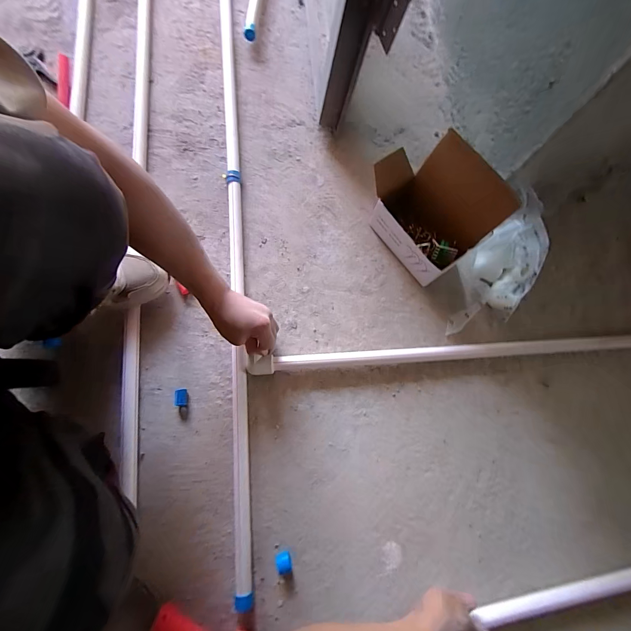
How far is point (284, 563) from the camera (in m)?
0.495
